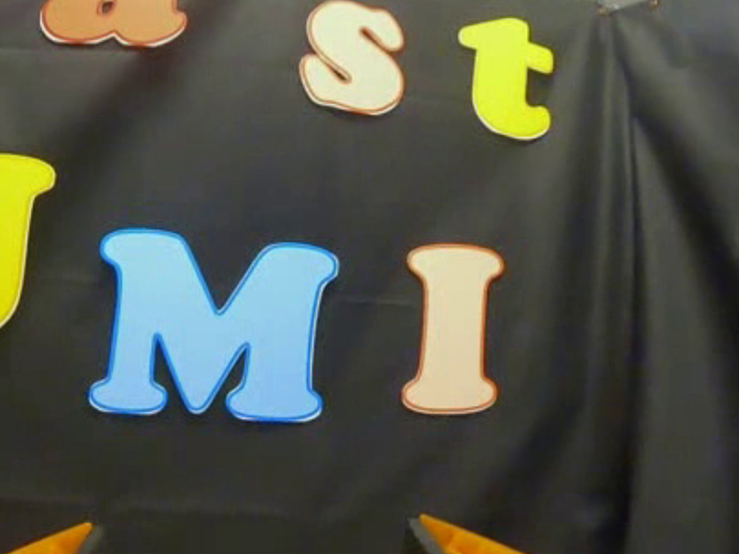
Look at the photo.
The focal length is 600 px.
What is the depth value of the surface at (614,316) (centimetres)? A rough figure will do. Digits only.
100
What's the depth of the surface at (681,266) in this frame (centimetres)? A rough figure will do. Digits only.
95
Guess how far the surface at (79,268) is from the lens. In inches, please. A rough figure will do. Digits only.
29
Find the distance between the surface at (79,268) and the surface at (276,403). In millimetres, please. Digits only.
361
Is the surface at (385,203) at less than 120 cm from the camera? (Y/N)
Y
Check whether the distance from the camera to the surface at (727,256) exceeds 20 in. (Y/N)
Y
